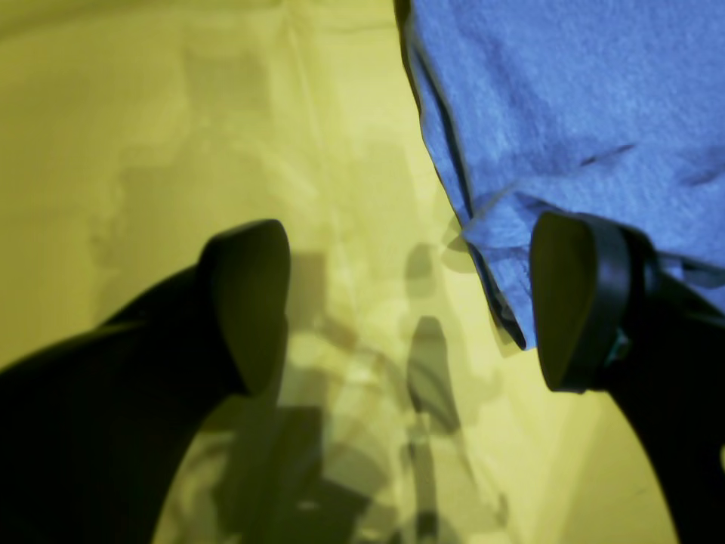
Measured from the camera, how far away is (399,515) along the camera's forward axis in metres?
0.197

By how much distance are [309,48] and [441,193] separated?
118 mm

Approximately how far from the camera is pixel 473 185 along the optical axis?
0.728 ft

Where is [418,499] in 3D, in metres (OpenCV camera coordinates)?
(0.028, 0.111, 0.198)

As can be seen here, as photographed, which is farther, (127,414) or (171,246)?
(171,246)

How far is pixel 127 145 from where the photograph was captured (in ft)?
0.788

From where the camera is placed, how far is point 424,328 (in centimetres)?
21.5

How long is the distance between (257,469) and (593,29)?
328 mm

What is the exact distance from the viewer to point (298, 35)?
0.254 m

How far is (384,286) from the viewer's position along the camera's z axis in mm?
221

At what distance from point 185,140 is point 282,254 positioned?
168 mm

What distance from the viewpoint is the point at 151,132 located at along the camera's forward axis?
9.51 inches

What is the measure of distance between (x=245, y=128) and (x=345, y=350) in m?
0.136

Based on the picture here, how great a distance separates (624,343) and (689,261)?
195 mm

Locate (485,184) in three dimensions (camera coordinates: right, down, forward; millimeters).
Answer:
(70, -49, 224)

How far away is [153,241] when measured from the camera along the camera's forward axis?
230mm

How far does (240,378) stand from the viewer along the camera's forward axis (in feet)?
0.284

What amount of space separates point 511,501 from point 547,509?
19 millimetres

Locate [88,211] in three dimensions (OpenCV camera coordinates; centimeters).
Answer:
(-14.1, -3.2, 23.4)

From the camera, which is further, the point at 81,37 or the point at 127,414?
the point at 81,37
